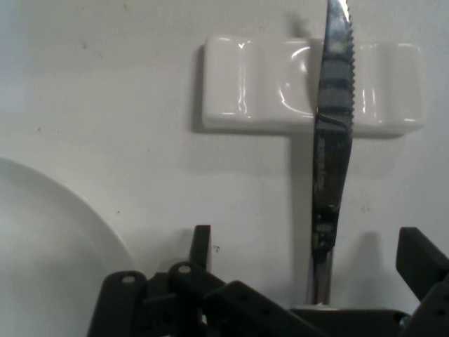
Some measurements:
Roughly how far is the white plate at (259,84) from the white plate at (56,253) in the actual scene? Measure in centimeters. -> 12.4
